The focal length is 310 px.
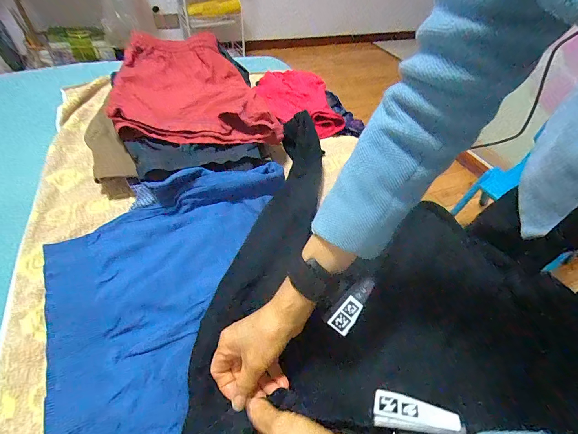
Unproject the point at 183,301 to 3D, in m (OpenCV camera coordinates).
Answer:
(-0.134, 0.107, 0.388)

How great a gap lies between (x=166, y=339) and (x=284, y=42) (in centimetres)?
252.9

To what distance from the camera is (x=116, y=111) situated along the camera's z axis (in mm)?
489

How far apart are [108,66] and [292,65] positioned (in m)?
1.945

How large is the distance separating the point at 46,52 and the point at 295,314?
2238 millimetres

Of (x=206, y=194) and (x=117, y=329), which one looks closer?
(x=117, y=329)

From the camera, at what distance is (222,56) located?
0.729 meters

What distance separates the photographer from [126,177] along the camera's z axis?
19.80 inches

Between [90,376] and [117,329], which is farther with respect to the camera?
[117,329]

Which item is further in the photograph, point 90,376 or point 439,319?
point 439,319

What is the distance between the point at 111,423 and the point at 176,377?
0.067m

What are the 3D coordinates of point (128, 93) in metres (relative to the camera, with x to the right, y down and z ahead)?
(-0.299, -0.230, 0.572)

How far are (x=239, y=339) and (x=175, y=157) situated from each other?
1.085ft

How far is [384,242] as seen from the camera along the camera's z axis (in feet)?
0.985

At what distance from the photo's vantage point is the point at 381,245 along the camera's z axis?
0.989 feet

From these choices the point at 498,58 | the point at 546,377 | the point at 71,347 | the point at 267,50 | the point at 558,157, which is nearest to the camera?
the point at 498,58

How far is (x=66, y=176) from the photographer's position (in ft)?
1.755

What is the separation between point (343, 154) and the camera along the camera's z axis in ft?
2.208

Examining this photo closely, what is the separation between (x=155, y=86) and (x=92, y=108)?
0.190m

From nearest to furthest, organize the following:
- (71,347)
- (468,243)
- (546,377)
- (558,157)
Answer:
1. (71,347)
2. (546,377)
3. (558,157)
4. (468,243)

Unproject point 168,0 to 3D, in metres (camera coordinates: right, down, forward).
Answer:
(-0.714, -1.282, 1.820)

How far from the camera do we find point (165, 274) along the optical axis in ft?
1.361

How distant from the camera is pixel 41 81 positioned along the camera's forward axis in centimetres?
87.5
